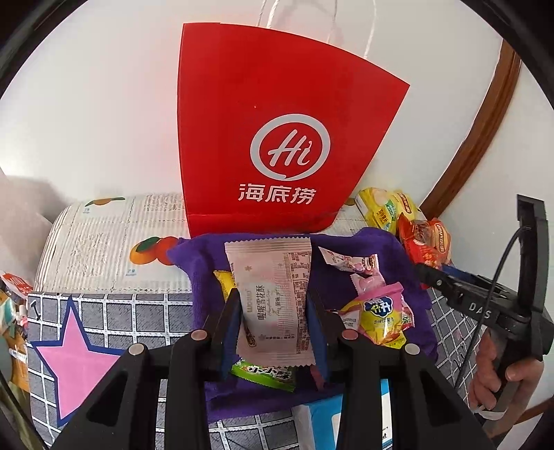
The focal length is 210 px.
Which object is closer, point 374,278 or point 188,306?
point 188,306

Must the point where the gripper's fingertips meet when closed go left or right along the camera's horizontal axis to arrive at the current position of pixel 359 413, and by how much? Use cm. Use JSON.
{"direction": "right", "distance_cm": 2.3}

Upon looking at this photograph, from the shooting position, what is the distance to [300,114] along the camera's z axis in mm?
169

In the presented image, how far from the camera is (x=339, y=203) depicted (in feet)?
0.959

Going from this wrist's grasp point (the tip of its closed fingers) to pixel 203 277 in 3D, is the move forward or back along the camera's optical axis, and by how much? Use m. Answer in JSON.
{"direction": "forward", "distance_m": 0.098}

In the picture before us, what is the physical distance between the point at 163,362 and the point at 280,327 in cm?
6.2

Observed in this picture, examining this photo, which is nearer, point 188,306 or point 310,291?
point 310,291

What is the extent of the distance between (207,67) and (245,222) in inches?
7.83

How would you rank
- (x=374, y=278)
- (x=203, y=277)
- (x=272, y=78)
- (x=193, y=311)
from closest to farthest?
(x=272, y=78), (x=193, y=311), (x=203, y=277), (x=374, y=278)

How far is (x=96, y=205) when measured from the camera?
0.916 feet

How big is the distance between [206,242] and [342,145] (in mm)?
196

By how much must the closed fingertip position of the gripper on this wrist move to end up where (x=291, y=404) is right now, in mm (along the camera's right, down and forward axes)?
(19, 127, 32)

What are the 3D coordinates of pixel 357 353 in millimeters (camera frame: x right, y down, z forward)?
(30, 40, 63)

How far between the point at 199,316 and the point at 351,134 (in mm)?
248

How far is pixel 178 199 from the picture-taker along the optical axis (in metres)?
0.336

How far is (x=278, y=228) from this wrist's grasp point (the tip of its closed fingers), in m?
0.182

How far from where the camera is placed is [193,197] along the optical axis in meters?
0.234

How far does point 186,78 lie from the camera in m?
0.120

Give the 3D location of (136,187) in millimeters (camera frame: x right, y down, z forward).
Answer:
(-239, -92, 308)

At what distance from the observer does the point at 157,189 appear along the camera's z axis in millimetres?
327

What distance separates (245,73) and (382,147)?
34.8 centimetres

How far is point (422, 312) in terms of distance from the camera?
0.263 metres

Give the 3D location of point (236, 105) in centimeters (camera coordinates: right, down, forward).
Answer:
(-3.1, -11.5, 15.3)

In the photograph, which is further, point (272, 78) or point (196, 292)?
point (196, 292)

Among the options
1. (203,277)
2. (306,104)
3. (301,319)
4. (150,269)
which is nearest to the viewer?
(301,319)

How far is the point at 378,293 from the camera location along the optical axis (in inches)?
9.43

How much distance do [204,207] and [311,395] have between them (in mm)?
249
